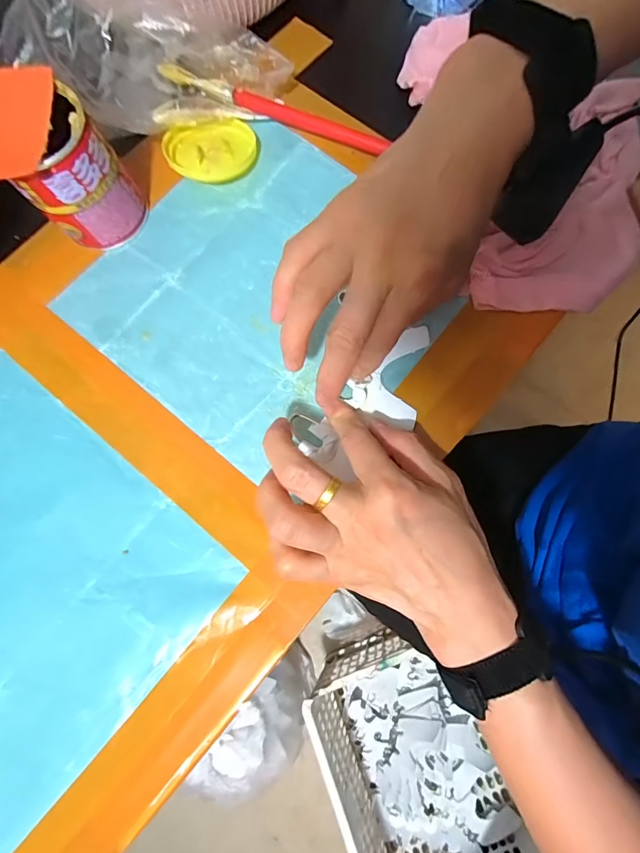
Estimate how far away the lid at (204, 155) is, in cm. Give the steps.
Edges: (163, 155), (259, 145)
Real size ≈ 7.3 cm
Size in pixels = sqrt((259 - 163)^2 + (155 - 145)^2) = 97 px
Focal length ≈ 400 px
Depth = focal length * real size / size in pixels = 400 * 7.3 / 97 = 30.1 cm
